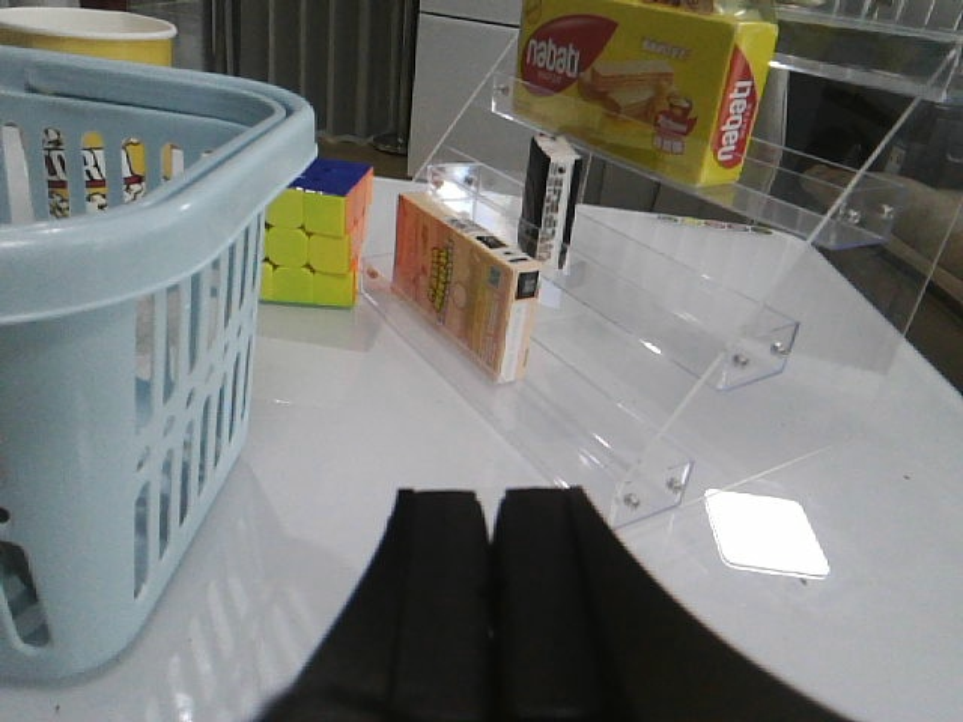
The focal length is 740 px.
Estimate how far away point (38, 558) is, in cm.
23.3
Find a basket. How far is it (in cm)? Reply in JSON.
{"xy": [128, 300], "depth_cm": 18.7}
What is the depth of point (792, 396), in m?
0.535
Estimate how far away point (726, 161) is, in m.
0.442
